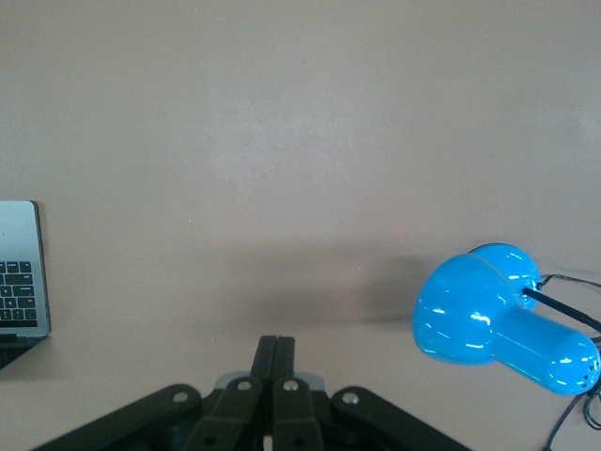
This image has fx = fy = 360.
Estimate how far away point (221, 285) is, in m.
0.560
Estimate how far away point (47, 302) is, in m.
0.557
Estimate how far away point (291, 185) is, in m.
0.542
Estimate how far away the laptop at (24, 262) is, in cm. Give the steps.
Physical size ≈ 22.4 cm
Edges: (24, 201), (24, 351)
Size in the image = 351 − 201 = 150 px
Depth = focal length × physical size ÷ size in the image = 360 × 22.4 ÷ 150 = 53.8 cm
